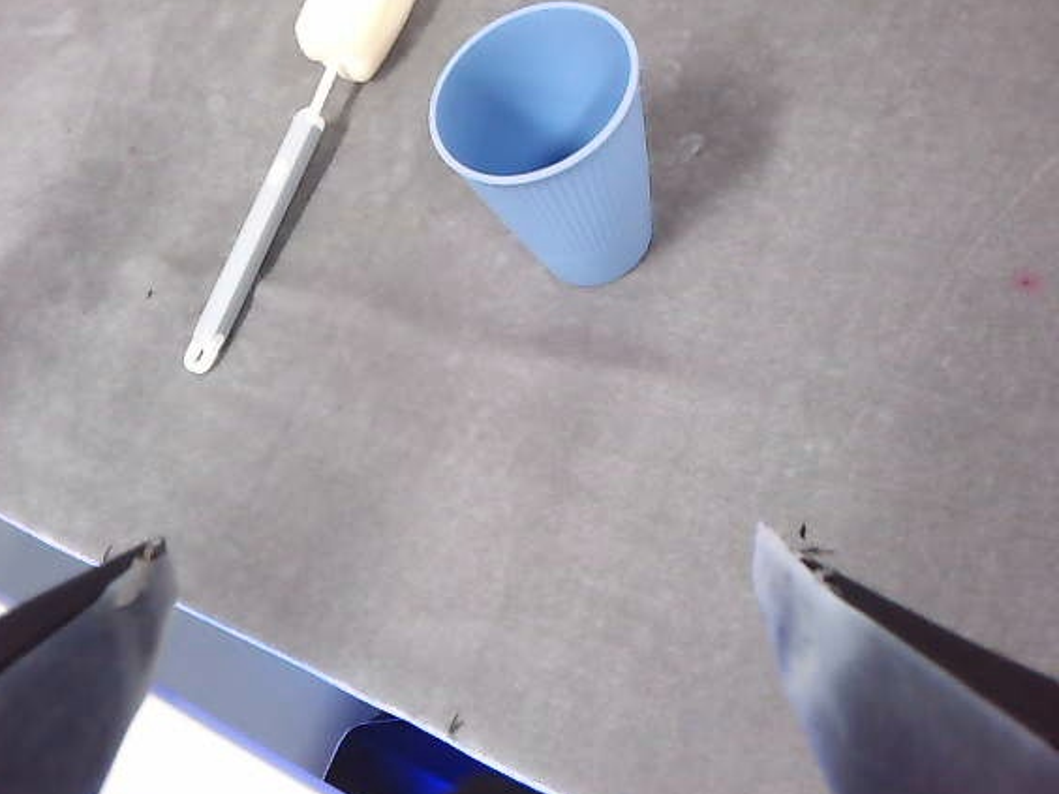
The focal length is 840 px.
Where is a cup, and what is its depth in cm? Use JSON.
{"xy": [536, 106], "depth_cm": 38.2}
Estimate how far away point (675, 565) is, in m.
0.35
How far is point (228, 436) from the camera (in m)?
0.46
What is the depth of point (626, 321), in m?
0.40
